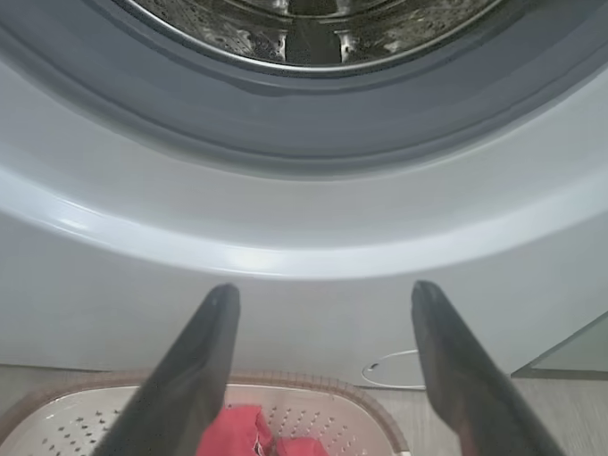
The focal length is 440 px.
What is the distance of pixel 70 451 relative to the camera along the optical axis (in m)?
0.359

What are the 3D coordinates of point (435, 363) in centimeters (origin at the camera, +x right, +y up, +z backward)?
(2.6, -2.7, -8.2)

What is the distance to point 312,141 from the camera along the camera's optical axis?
0.248 m

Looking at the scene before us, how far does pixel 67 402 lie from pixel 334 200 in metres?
0.253

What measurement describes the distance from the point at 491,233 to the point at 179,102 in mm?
206

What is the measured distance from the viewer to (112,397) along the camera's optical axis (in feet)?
1.126

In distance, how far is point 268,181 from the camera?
0.893ft

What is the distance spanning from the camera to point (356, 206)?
286 millimetres

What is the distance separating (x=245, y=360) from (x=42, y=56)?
0.291 meters

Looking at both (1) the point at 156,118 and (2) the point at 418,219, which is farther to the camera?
(2) the point at 418,219

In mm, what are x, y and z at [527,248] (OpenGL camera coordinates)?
(151, -13, -283)

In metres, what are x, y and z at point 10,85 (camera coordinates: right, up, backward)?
(-0.142, 0.069, -0.227)

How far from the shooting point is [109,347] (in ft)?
1.303

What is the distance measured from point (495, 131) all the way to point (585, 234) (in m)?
0.103

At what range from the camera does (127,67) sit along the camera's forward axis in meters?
0.226

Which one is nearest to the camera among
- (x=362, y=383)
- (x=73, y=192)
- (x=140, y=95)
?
(x=140, y=95)

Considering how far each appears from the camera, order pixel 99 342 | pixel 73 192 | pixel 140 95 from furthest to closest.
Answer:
pixel 99 342
pixel 73 192
pixel 140 95

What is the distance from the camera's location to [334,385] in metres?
0.356

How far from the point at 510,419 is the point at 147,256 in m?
0.271

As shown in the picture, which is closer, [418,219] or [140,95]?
[140,95]

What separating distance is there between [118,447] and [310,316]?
11.54 inches

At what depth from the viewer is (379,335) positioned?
383 mm

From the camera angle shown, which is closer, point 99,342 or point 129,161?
point 129,161
